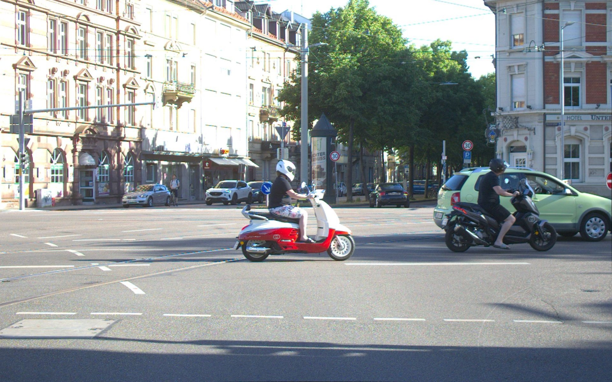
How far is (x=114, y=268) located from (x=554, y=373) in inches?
357

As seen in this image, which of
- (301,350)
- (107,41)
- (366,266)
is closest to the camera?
(301,350)

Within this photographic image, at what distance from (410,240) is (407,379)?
1461 cm

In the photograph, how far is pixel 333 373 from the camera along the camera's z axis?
8.04 m

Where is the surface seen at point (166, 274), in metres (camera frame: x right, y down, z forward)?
(-1.90, 1.20, 15.14)

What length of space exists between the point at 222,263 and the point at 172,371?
28.9 feet

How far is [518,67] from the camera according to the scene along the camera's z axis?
2326 inches

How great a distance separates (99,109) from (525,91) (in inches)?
1072

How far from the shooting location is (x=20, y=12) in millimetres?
60450

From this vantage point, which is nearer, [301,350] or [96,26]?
[301,350]

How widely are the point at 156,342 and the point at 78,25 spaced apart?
60.3 meters

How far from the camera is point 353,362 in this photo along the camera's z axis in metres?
8.58

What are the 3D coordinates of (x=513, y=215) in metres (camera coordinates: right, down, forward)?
(3.71, 0.49, 19.33)

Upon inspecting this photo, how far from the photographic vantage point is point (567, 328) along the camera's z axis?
416 inches

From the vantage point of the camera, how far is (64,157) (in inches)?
2601

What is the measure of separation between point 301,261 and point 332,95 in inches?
2013

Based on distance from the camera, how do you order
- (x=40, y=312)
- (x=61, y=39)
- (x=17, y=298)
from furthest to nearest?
1. (x=61, y=39)
2. (x=17, y=298)
3. (x=40, y=312)

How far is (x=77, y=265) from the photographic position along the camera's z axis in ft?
54.2

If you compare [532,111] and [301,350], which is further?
[532,111]

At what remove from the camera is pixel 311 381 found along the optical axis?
7.82 meters

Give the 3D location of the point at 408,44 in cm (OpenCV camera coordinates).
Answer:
(669, -903, 6967)

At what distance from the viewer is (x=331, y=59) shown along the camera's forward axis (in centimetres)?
6780

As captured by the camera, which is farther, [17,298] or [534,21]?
[534,21]
